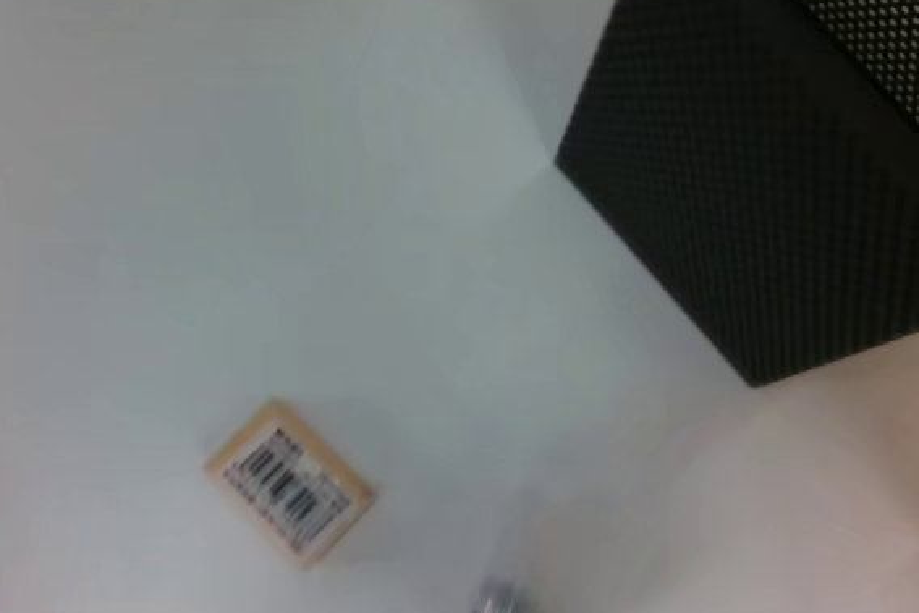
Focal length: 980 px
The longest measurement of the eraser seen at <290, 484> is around 3 cm.
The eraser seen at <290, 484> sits 21 cm from the camera.
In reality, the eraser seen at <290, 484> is 2 cm wide.
